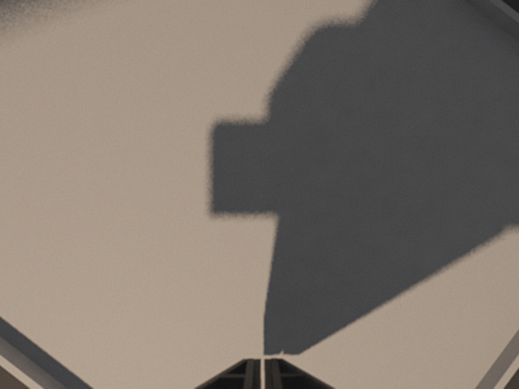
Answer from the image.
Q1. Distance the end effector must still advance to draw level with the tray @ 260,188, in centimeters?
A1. I'd say 1.4 cm.

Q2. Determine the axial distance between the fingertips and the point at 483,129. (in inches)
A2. The point at 483,129: 0.5 in.

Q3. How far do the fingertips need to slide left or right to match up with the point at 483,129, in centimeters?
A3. About 6.6 cm to the right, I think.

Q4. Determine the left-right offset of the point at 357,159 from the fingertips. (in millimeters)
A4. Looks like 28 mm to the right.

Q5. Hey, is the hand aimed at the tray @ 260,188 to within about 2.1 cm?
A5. no

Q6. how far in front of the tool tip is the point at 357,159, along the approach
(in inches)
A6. Close to 0.6 in.

